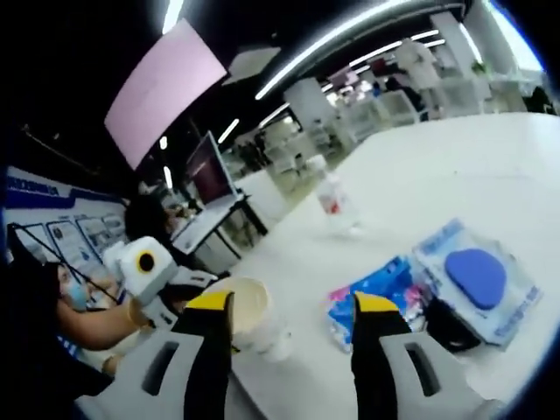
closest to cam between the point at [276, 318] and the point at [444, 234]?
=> The point at [276, 318]
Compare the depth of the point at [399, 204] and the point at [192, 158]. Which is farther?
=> The point at [192, 158]
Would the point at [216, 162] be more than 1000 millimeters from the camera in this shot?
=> No
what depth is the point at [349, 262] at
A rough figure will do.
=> 320 millimeters
